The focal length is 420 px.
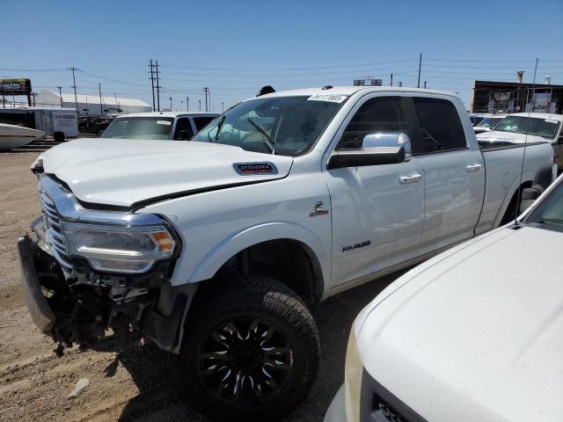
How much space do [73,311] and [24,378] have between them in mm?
1251

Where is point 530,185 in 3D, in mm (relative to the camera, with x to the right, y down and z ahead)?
(2953, -298, 4980)

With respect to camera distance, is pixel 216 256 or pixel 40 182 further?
pixel 40 182

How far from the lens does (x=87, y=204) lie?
208cm

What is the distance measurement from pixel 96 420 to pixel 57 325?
0.80 meters

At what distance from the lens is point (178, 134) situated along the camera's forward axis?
8.16 m

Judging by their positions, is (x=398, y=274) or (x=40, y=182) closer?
(x=40, y=182)

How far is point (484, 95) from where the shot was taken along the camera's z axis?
40.7 meters

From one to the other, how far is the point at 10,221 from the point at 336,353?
6.45 m

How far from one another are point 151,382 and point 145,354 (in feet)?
1.22

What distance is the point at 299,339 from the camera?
239 cm

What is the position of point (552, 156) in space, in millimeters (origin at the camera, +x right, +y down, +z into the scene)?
(3356, -682, 5199)

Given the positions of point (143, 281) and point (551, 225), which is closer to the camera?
point (143, 281)

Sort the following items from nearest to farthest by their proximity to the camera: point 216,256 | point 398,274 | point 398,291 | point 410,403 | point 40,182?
point 410,403, point 398,291, point 216,256, point 40,182, point 398,274

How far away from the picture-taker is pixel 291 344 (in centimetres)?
238

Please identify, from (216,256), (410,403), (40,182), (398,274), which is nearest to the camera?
(410,403)

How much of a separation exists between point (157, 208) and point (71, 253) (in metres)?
0.47

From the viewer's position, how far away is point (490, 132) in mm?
11383

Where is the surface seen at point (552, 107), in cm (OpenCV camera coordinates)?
(2002, -763, 3092)

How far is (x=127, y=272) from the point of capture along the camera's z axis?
1999 millimetres

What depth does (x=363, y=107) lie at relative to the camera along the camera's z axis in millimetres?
3250

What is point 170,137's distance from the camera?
8.08 meters

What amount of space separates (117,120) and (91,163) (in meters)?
7.19
